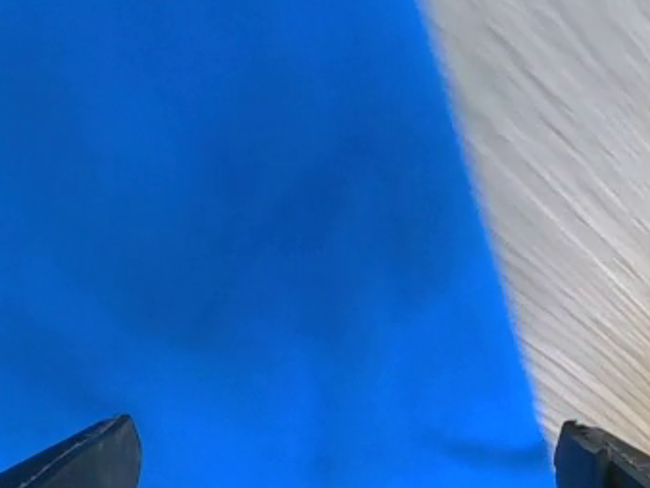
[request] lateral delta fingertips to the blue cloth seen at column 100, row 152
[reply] Left 2.1in
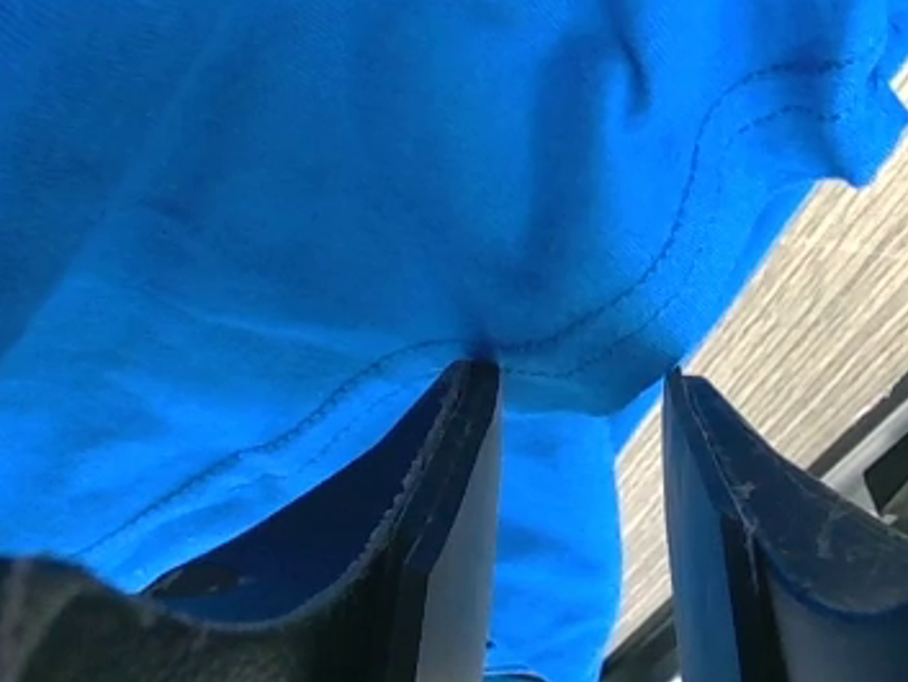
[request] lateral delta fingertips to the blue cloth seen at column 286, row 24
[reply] Left 1.2in
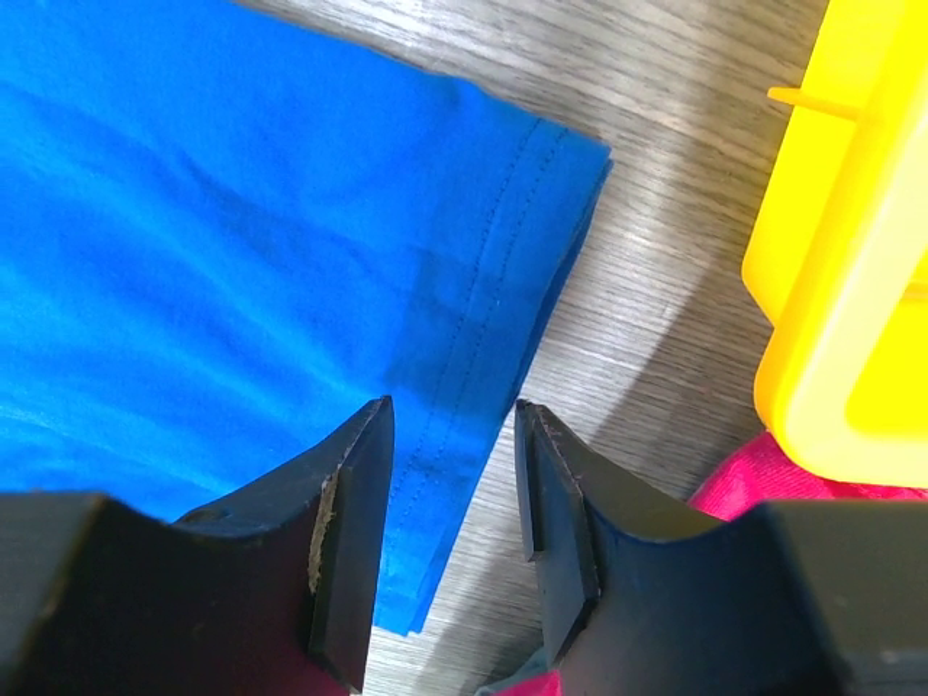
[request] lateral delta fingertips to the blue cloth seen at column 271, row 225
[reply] Left 1.8in
